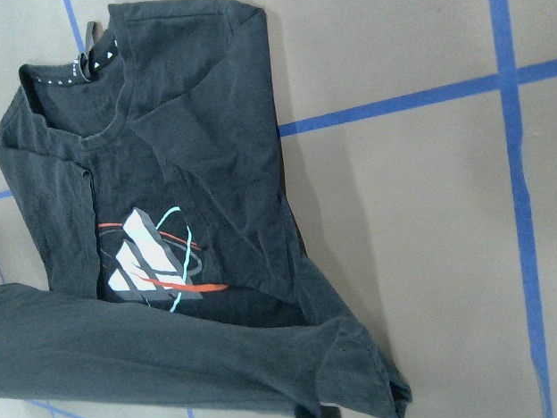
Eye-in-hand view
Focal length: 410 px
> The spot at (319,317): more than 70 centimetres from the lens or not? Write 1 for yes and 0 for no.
0
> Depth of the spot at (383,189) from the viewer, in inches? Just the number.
12.4
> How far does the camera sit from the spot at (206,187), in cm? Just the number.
39.7
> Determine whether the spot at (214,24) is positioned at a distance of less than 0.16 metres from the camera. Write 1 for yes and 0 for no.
0
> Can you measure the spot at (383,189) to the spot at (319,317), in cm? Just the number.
12.8
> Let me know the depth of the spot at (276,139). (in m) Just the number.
0.345
